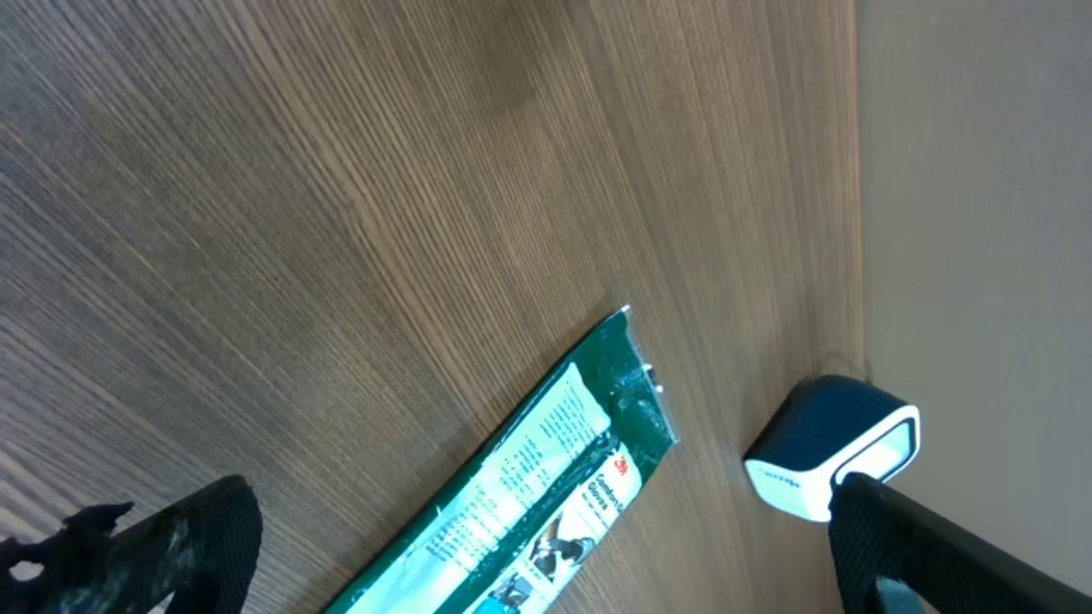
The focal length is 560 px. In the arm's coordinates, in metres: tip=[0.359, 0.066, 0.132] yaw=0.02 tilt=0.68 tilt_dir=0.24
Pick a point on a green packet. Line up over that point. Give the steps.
Green packet: pixel (487, 555)
Going straight down, the gripper lands at: (303, 299)
Offset right in the picture ≈ 0.069 m
Offset up in the picture ≈ -0.149 m
Picture right, in the arm's axes = (cos(yaw), sin(yaw)) = (cos(0.02), sin(0.02)) = (1.000, 0.020)
Picture up, in the arm's axes = (-sin(yaw), cos(yaw)) = (-0.020, 1.000)
Move = offset right × picture right + offset up × picture up = 0.069 × (1.000, 0.020) + (-0.149) × (-0.020, 1.000) = (0.072, -0.148) m
Target = tip + move = (0.359, 0.066) + (0.072, -0.148) = (0.431, -0.082) m
Distance to move = √(0.072² + (-0.148)²) = 0.165 m
Lined up already (within 0.02 m)? 0.165 ≥ 0.02, so no
